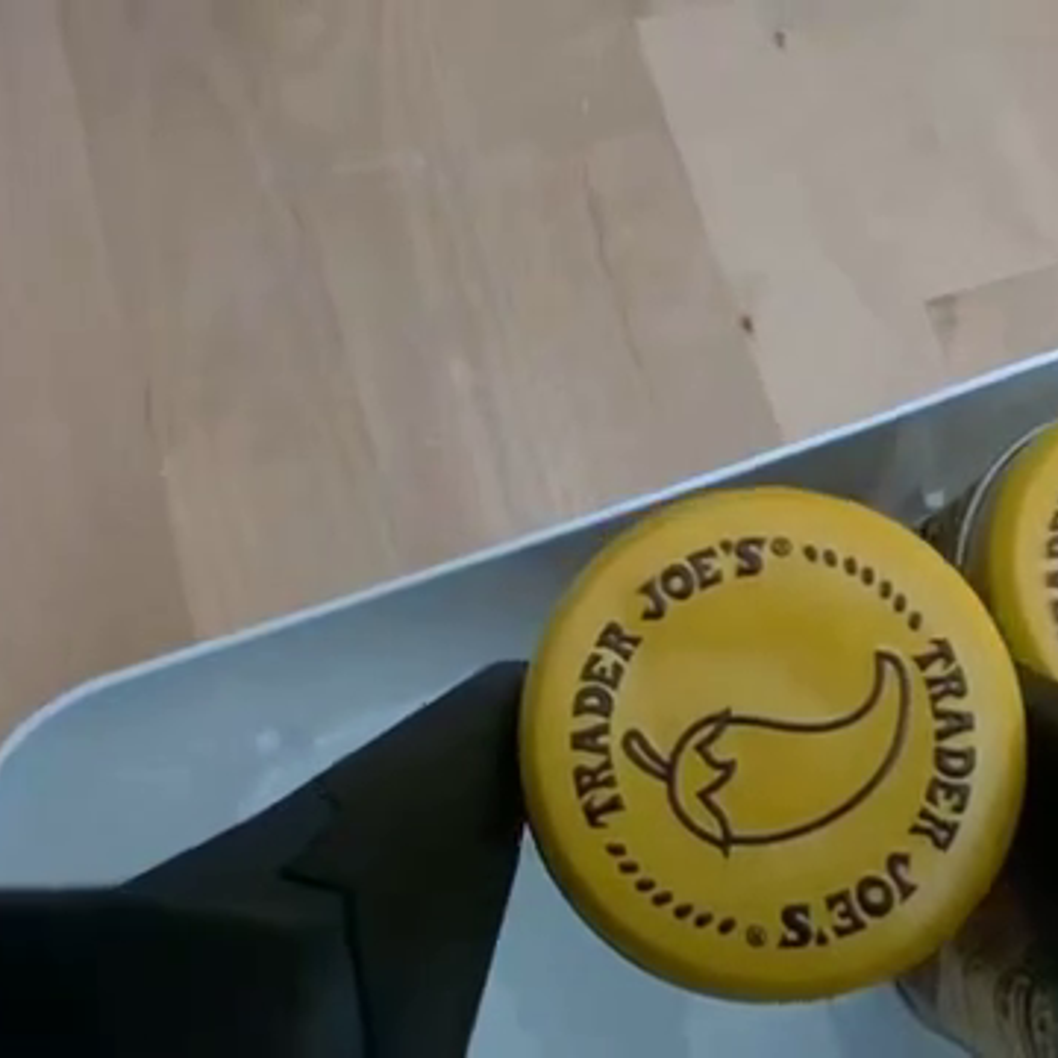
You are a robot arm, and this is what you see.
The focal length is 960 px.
Q: I need the width of the lid.
A: Roughly 4.6 cm.
